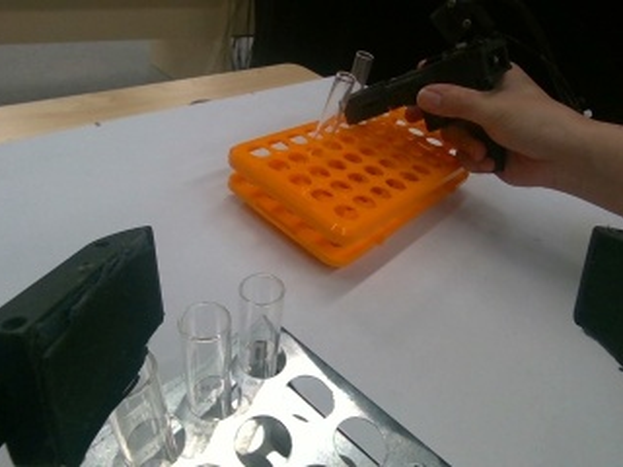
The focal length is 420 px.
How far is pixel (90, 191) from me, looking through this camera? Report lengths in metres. 0.33m
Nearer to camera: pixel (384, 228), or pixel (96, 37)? pixel (384, 228)
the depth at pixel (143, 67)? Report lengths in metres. 2.15m
